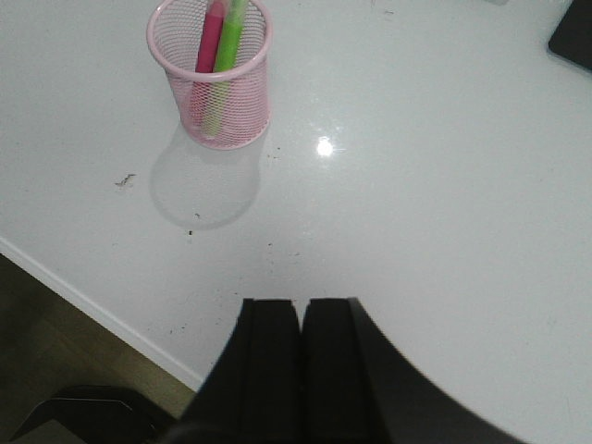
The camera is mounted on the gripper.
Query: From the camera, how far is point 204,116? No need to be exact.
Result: 36 centimeters
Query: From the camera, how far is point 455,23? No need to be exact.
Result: 47 centimeters
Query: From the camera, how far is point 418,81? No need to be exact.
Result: 44 centimeters
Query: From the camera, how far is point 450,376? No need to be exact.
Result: 33 centimeters
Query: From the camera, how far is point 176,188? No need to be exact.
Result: 38 centimeters
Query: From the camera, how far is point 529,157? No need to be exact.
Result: 40 centimeters
